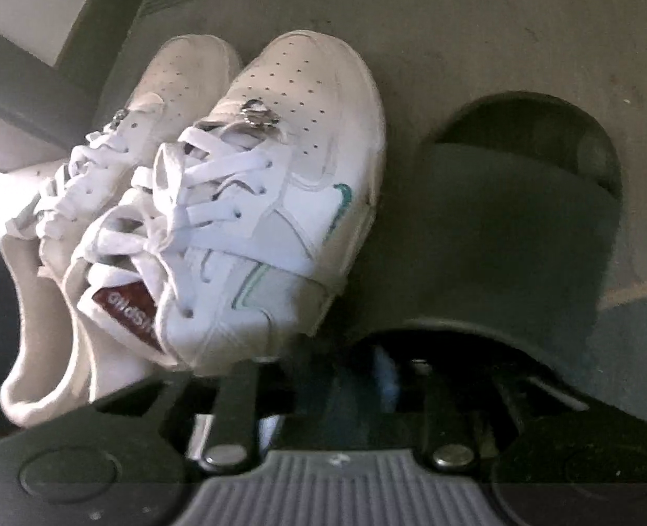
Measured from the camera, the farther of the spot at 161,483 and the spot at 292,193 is the spot at 292,193.
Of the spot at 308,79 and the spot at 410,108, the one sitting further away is the spot at 410,108.
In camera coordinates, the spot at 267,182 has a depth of 149 mm.
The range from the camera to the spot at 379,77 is 220 mm.
